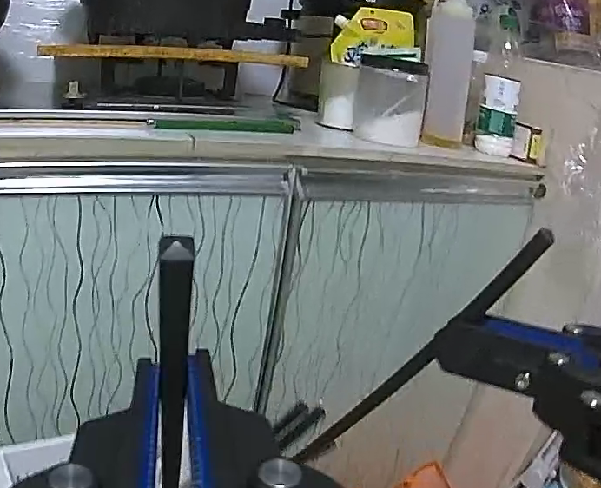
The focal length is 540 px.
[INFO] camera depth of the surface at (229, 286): 0.656 metres.
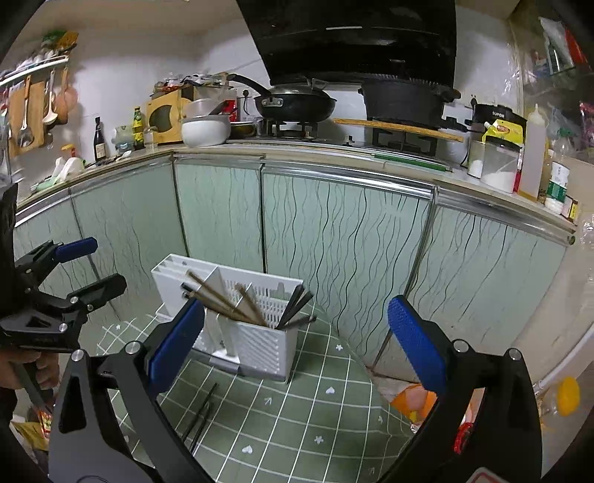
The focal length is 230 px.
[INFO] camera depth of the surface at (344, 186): 0.516 metres.
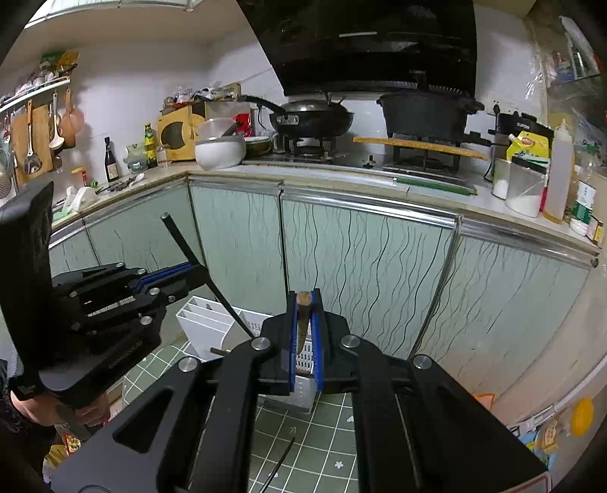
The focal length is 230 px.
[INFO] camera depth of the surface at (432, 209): 0.422 metres.
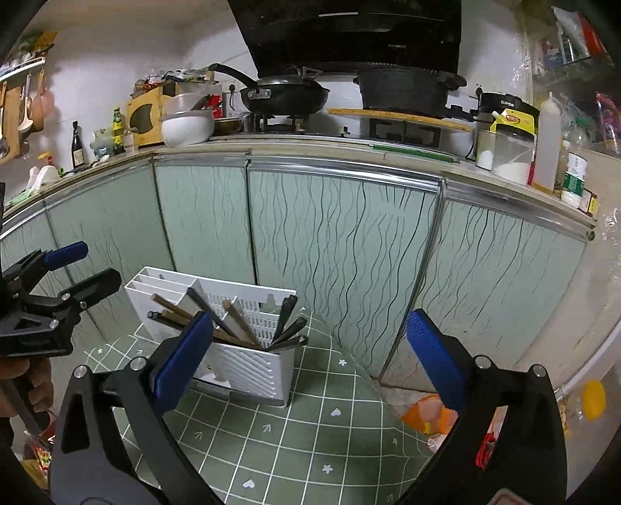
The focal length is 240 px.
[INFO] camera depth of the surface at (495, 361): 0.480 metres.
